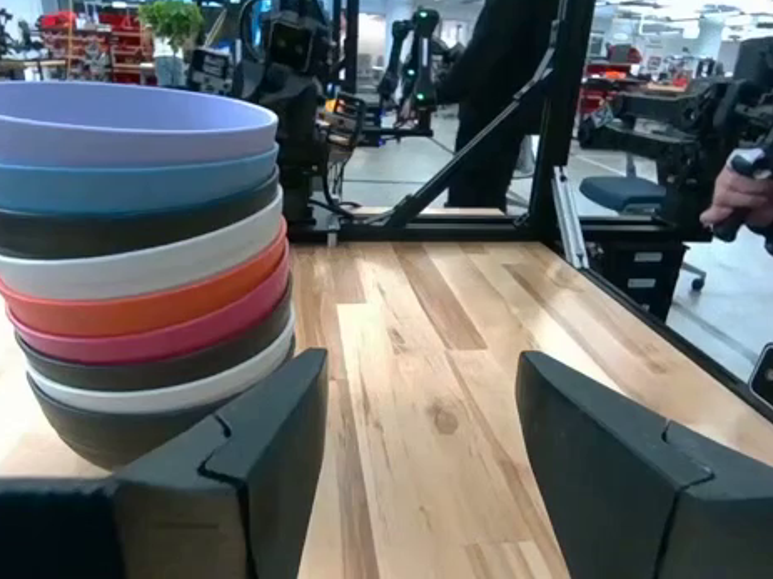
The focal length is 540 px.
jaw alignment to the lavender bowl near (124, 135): left 110 mm, then up 38 mm
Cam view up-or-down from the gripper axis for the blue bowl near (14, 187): up
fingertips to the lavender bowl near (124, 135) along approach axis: 118 mm
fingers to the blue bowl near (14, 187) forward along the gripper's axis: 111 mm
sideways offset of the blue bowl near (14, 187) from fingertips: left 153 mm
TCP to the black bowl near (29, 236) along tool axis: 112 mm
